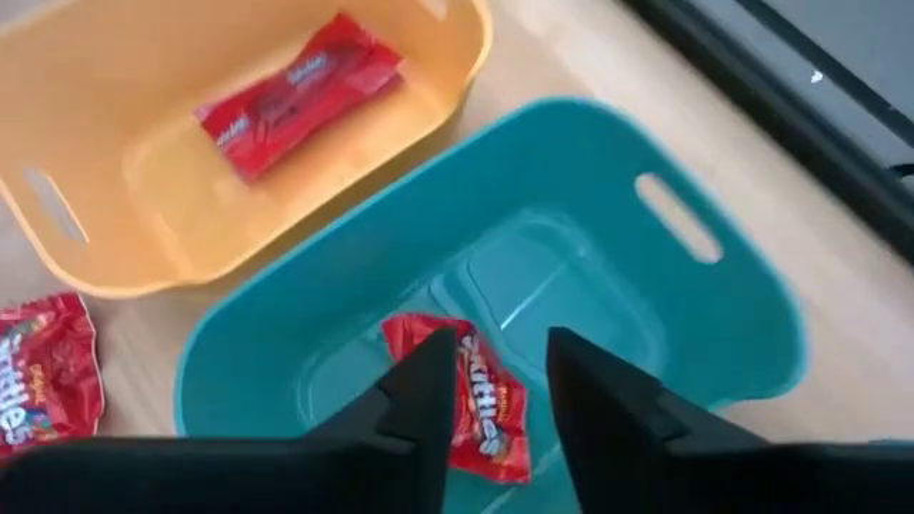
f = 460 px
**Question:** Would a 10 inches advance of the gripper leave its fingertips short of the spot where they're even with the blue-teal bin @ (511, 240)? Yes or no?
**Answer:** No

**Question:** State whether the red candy packet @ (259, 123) lies to the right or left of the blue-teal bin @ (511, 240) as seen in the image.
**Answer:** left

**Question:** Considering only the image's vertical axis, to reach the red candy packet, which way does the blue-teal bin @ (511, 240) need to move?
**Answer:** up

